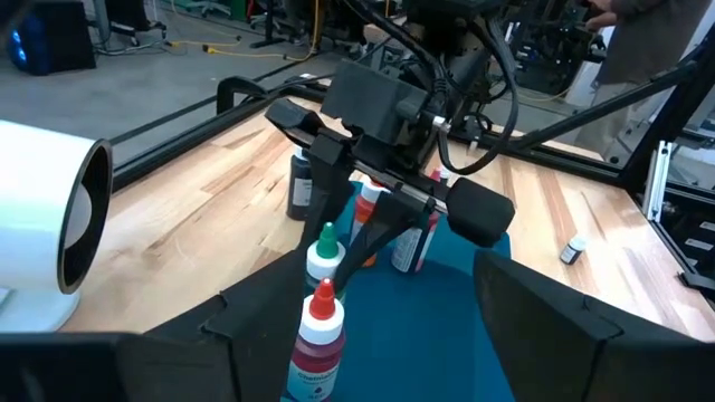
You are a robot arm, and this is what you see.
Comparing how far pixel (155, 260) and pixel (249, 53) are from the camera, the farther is pixel (249, 53).
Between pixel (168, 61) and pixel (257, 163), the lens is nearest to pixel (257, 163).
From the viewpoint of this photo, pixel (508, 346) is 8.5 cm away.
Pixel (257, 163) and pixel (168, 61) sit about 367.8 cm from each other.
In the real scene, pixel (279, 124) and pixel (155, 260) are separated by 20.1 cm, point to point.
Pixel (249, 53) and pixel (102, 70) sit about 165.2 cm from each other.
